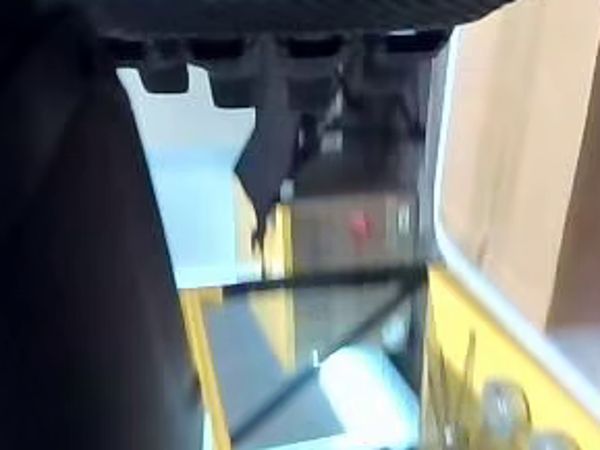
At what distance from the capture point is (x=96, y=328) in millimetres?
60

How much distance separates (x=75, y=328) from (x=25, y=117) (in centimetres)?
2.0

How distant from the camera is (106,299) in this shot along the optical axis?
62 mm

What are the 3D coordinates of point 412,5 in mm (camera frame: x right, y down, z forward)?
(13, -26, 74)

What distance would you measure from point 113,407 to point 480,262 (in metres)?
0.398

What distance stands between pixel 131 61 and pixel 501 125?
333mm

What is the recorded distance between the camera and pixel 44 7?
2.35 inches

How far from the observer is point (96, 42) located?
66 mm

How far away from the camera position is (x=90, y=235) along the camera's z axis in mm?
62

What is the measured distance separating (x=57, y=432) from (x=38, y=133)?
2.8cm

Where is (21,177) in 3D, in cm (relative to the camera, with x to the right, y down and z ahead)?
(-2.5, -0.4, 5.4)

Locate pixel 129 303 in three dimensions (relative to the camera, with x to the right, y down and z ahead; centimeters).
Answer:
(-1.8, 0.8, 6.5)

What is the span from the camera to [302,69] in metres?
0.114

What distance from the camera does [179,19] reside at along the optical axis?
7.2cm

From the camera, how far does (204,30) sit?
0.250 feet

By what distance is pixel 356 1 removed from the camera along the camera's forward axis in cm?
7.2
